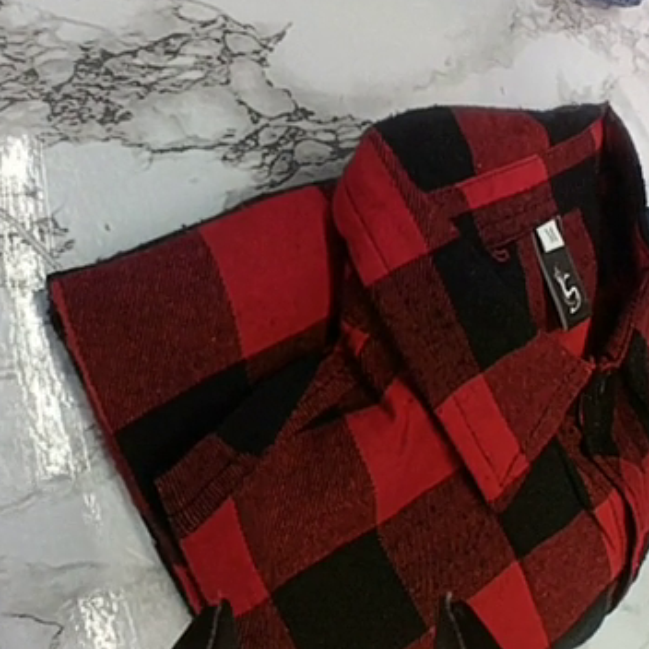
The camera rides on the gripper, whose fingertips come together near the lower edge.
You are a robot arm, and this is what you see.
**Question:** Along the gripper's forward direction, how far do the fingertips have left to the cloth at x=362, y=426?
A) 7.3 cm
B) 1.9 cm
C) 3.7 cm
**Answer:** A

